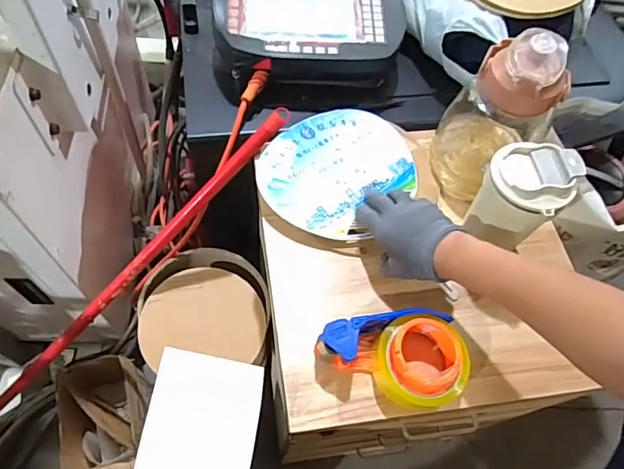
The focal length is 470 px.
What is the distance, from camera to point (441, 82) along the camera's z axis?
2.469ft

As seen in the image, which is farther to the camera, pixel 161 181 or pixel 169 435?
pixel 161 181

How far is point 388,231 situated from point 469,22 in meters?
0.34

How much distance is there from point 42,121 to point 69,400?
1.697ft

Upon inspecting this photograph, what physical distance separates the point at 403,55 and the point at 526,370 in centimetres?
50.4

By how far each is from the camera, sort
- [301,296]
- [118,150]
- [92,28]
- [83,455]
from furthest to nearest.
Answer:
[118,150], [83,455], [92,28], [301,296]

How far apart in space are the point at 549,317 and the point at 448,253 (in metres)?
0.12

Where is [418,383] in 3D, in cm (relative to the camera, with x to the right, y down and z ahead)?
(11.0, 15.6, 49.8)

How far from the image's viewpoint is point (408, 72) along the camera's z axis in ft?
2.51

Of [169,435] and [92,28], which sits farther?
[92,28]

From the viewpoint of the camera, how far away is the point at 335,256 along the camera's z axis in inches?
23.94

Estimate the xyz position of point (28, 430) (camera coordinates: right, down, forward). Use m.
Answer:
(-0.586, 0.405, 0.946)

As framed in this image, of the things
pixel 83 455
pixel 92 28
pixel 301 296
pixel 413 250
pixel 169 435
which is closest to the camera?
pixel 169 435

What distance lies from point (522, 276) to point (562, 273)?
34 mm

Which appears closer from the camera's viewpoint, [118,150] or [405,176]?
[405,176]

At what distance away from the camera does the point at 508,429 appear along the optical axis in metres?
1.03

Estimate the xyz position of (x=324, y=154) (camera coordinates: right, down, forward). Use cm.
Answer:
(1.7, -11.2, 66.6)

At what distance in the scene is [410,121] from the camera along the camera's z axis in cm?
71.7

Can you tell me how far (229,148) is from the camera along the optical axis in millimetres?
674

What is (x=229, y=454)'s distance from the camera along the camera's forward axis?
44.7 centimetres

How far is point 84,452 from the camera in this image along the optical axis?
850 mm

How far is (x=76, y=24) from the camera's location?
628 millimetres

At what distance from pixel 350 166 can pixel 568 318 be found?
0.35m
